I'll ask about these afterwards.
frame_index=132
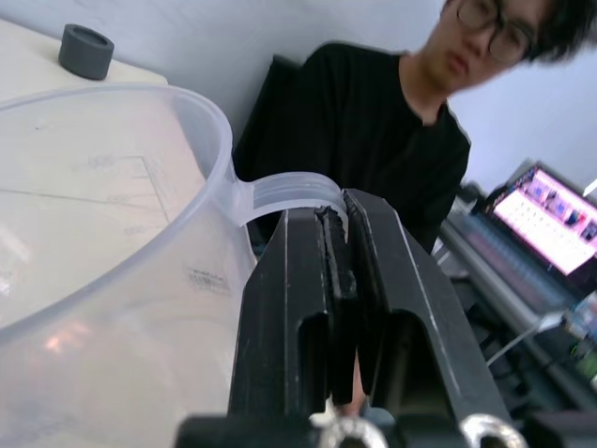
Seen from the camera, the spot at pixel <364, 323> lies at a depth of 0.06 metres.
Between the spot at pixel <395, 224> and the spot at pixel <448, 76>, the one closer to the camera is the spot at pixel <395, 224>.
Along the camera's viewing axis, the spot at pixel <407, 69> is 0.75 metres out.
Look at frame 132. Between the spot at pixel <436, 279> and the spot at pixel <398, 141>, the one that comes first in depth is the spot at pixel <436, 279>.
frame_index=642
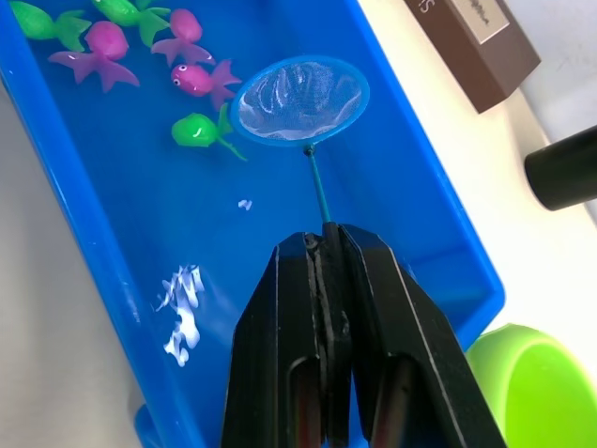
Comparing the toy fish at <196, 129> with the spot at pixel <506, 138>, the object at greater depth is the spot at pixel <506, 138>.
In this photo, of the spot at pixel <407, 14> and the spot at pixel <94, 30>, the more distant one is the spot at pixel <407, 14>.
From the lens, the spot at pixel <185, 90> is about 0.21 metres away.
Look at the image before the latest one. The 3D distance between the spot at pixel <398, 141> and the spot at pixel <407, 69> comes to 0.15 metres.
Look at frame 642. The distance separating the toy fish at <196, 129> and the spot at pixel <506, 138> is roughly 0.45 metres.
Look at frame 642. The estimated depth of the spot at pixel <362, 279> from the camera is 0.07 metres.
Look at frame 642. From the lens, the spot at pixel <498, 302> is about 0.22 metres away.
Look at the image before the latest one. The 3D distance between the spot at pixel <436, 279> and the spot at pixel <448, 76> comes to 0.76 metres.
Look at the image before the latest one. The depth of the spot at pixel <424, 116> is 0.80 metres.
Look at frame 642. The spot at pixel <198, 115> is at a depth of 0.20 metres.
